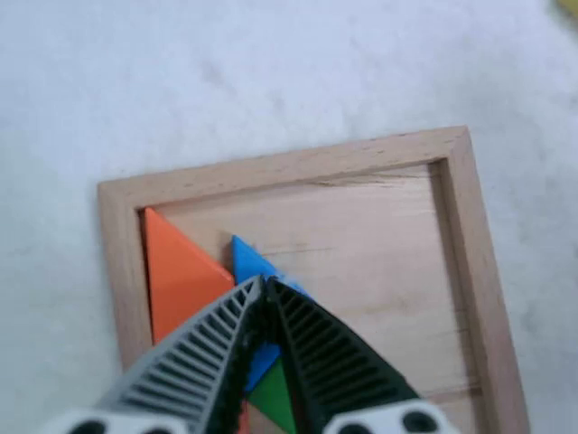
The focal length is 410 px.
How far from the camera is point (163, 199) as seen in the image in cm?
12.6

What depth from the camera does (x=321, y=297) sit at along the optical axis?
0.133 metres

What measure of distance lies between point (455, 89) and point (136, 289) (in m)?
0.126

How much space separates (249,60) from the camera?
0.139 meters

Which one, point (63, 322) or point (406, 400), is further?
point (63, 322)

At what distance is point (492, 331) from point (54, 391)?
0.455 feet

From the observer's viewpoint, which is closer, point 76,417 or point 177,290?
point 76,417

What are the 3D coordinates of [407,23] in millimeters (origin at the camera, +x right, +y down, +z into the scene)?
(42, -70, 146)

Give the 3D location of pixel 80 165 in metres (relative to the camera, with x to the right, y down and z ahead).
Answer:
(-0.067, -0.017, 0.131)

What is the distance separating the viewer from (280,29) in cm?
14.1

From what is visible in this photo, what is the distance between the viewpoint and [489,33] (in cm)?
14.8

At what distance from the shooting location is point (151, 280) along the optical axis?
123mm

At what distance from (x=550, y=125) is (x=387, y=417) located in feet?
0.417

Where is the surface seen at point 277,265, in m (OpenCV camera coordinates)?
(-0.004, 0.015, 0.133)

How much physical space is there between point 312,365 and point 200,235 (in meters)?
0.059

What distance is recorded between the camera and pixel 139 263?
124 millimetres

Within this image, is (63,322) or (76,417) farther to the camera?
(63,322)

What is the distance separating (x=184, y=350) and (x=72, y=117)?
0.286 ft

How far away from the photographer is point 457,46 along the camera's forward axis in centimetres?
14.7

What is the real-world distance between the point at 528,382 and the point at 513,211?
0.058 m

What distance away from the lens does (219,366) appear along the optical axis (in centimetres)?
9.0
